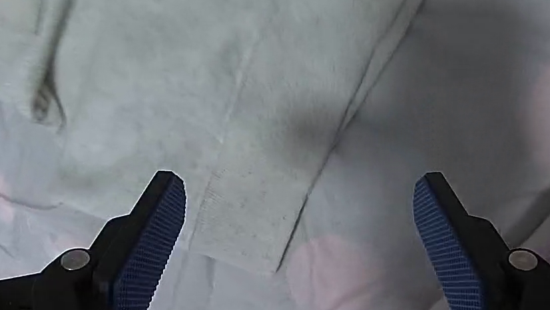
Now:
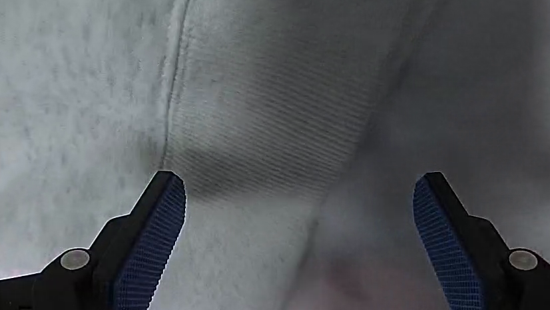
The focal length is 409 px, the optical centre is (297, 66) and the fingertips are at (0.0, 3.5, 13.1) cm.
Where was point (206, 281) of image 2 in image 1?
[235, 230]
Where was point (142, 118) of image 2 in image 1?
[214, 125]
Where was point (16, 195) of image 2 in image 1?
[122, 167]
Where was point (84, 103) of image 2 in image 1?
[180, 113]
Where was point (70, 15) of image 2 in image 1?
[186, 64]
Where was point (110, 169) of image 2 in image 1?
[189, 153]
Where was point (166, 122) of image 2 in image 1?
[226, 128]
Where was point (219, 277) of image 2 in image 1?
[244, 228]
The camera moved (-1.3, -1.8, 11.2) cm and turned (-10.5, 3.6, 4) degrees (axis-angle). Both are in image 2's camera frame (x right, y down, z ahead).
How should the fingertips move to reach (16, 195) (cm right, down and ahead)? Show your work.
In image 1: (122, 167)
Lens distortion: too large to triangulate
Depth by eye: about 18.3 cm
Right of the camera: about -15.8 cm
Down from the camera: about 7.3 cm
From the fingertips = (right, down, depth) - fingertips = (-15.8, 7.3, 18.3) - (0.0, 3.5, 13.1) = (-15.8, 3.8, 5.2) cm
Would the fingertips close on that exact spot? no
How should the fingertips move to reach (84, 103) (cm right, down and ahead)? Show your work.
In image 1: (180, 113)
Lens distortion: too large to triangulate
Depth by eye: about 14.6 cm
Right of the camera: about -8.4 cm
Down from the camera: about 1.4 cm
From the fingertips = (right, down, depth) - fingertips = (-8.4, 1.4, 14.6) - (0.0, 3.5, 13.1) = (-8.4, -2.1, 1.5) cm
Would the fingertips close on that exact spot? no
